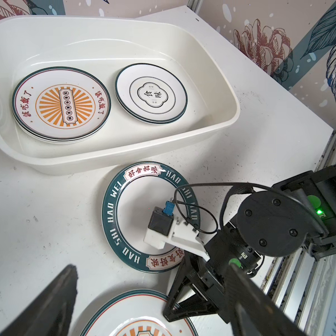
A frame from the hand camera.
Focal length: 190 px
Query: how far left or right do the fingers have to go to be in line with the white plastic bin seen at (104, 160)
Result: 70 millimeters to the left
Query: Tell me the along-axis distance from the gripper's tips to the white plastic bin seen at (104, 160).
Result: 214 millimeters
